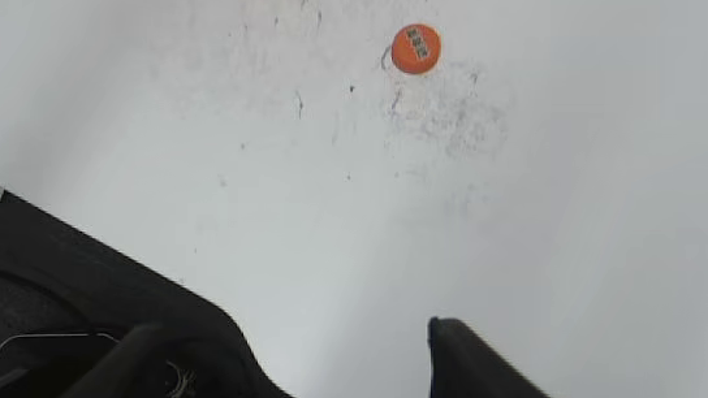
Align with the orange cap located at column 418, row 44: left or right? Right.
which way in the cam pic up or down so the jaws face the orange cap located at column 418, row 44 Up.
